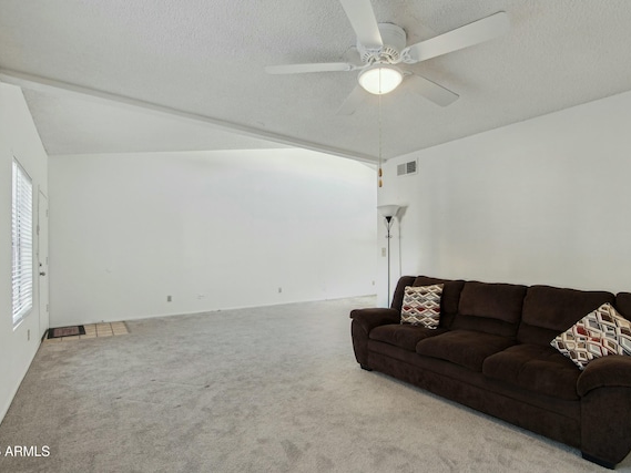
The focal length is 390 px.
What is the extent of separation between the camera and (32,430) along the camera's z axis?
265cm

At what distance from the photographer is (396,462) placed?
2204 mm

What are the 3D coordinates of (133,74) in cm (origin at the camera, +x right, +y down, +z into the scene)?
(-126, -113, 274)

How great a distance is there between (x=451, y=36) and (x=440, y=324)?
8.70 feet

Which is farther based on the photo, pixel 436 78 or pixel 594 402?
pixel 436 78

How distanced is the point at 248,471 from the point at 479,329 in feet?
7.42

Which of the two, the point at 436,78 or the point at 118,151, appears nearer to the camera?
the point at 436,78

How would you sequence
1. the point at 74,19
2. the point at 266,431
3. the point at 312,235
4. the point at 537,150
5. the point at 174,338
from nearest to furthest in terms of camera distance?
the point at 74,19 → the point at 266,431 → the point at 537,150 → the point at 174,338 → the point at 312,235

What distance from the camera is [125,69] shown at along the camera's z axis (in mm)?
2663

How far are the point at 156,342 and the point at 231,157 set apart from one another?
3757mm

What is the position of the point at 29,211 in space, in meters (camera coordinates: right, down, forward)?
(-3.09, -0.28, 4.30)

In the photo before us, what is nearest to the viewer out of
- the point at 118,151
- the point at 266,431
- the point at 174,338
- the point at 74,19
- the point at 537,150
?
the point at 74,19

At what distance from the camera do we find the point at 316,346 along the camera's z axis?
4.70 meters

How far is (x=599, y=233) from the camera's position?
307 cm

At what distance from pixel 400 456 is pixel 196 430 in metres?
1.35

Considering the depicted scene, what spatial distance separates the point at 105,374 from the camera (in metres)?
3.75

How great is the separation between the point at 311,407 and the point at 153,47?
2.67 m

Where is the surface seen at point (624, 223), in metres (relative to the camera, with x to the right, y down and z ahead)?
(2.36, -0.10, 2.92)

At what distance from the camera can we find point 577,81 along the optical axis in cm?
276

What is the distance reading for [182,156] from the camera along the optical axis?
6903 mm

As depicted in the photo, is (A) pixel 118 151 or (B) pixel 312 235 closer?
(A) pixel 118 151

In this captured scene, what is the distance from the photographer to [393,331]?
3459 mm

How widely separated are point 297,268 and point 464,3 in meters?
6.51
